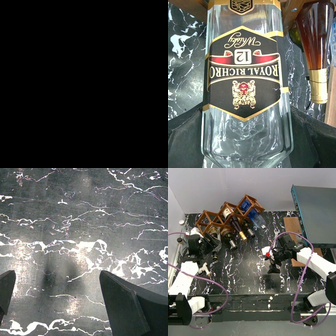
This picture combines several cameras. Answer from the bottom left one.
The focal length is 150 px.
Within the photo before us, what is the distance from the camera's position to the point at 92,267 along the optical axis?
0.26 metres

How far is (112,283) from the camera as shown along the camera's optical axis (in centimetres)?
11.7

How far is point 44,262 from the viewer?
0.25 m

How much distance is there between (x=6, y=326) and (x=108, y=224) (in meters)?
0.24

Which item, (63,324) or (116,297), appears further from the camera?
(63,324)

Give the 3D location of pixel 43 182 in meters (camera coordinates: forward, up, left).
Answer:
(0.254, 0.119, 0.070)

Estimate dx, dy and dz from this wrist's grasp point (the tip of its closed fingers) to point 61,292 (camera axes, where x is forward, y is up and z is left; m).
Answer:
(0.105, -0.047, 0.012)

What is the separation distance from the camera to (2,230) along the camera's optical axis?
238mm

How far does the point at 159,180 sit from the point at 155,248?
0.12m

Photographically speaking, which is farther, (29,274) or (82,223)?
(82,223)

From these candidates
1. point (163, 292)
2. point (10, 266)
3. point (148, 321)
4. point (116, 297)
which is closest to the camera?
point (148, 321)

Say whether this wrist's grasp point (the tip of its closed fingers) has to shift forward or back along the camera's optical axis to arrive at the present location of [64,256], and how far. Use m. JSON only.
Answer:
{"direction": "forward", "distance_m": 0.108}

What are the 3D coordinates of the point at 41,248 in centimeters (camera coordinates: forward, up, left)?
(24.8, 0.6, 7.2)

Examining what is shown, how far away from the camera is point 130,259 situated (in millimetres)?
275

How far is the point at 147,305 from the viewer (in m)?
0.07

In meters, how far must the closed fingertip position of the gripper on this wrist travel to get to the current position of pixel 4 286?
0.05

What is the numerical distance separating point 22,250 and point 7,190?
10.5 cm

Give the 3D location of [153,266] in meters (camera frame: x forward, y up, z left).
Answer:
(0.282, -0.025, -0.117)

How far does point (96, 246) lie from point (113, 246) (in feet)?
0.10

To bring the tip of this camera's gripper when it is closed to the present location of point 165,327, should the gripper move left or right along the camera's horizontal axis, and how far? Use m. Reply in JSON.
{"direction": "right", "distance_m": 0.058}

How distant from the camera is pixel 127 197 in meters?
0.28

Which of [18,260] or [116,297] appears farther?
[18,260]

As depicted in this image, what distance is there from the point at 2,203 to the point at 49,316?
20.8 cm

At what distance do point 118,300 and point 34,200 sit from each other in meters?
0.22

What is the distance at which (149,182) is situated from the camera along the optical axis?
0.29 meters

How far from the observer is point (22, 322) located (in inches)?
9.35

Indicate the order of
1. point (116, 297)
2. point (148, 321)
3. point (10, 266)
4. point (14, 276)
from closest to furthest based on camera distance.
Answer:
point (148, 321)
point (116, 297)
point (14, 276)
point (10, 266)
